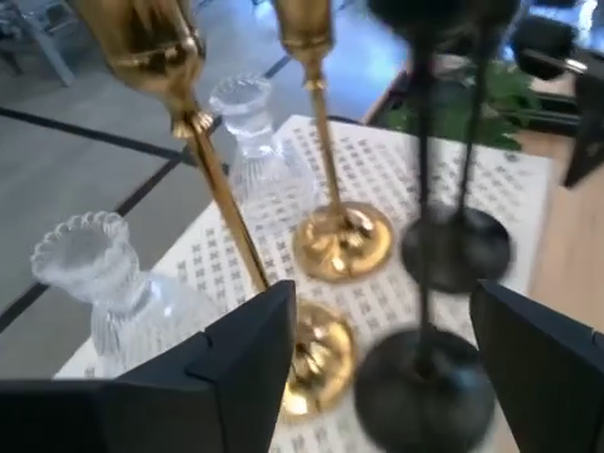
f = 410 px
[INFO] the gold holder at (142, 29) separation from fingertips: 0.09 m
